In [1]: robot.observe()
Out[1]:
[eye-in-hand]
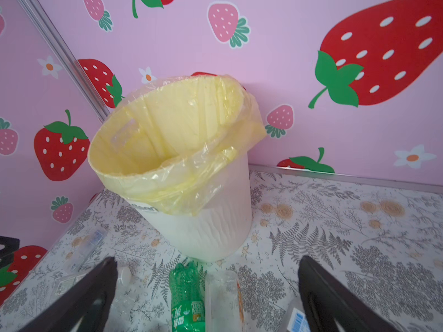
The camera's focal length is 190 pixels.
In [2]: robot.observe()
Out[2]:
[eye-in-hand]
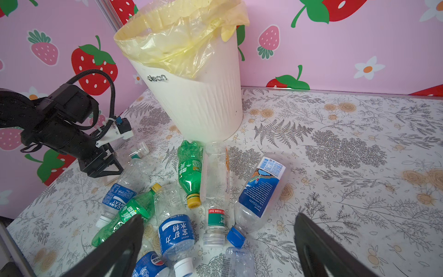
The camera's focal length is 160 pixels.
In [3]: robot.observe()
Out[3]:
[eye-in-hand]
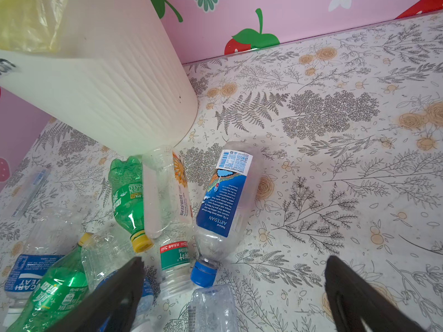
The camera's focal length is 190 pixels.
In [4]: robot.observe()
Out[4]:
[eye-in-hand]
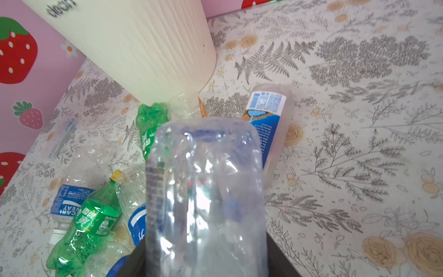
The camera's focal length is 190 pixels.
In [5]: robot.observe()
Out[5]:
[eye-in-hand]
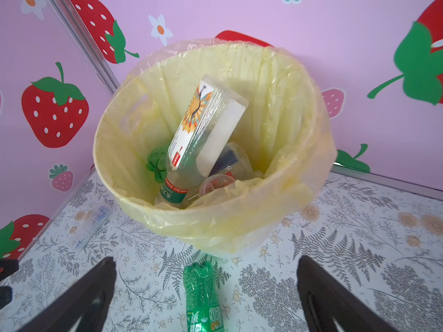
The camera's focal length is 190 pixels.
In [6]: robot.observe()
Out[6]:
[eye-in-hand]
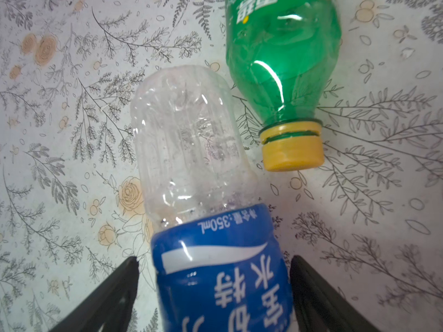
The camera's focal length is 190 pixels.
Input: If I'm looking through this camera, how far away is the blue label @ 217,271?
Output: About 68 millimeters from the camera.
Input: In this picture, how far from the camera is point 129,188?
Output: About 158 millimeters from the camera.
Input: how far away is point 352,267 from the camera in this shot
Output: 111 millimeters, roughly.
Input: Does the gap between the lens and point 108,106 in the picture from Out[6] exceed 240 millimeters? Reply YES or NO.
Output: NO
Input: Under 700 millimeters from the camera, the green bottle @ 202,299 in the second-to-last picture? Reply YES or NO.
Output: YES
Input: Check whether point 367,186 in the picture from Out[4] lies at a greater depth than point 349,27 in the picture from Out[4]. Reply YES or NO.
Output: NO
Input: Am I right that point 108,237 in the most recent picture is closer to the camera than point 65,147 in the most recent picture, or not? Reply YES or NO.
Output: YES
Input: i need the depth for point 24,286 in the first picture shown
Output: Estimated at 475 millimeters.
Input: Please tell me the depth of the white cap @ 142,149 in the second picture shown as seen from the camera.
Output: About 520 millimeters from the camera.
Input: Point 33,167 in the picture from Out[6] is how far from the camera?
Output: Estimated at 194 millimeters.
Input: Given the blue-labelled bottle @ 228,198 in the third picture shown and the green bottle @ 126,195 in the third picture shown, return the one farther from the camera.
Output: the green bottle
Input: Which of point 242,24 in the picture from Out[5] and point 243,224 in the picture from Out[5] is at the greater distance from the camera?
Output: Point 242,24 in the picture from Out[5] is the farther one.
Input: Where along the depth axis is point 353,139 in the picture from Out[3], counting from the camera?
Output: Looks like 276 millimeters.
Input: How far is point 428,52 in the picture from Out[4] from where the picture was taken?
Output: I'd say 291 millimeters.
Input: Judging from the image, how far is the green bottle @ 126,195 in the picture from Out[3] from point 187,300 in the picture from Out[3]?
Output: approx 173 millimeters
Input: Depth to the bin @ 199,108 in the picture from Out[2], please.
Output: About 359 millimeters.
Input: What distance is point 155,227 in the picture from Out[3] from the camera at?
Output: Somewhere near 265 millimeters.
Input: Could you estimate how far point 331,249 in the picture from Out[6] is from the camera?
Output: It's roughly 115 millimeters from the lens.
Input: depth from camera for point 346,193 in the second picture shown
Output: About 309 millimeters from the camera.
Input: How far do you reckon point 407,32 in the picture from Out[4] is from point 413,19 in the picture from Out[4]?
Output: approx 29 millimeters
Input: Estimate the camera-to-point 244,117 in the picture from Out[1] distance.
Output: Close to 250 millimeters.
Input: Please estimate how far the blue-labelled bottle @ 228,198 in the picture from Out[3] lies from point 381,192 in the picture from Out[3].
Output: Close to 204 millimeters.
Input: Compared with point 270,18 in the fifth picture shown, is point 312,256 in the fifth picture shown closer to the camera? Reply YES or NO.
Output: NO
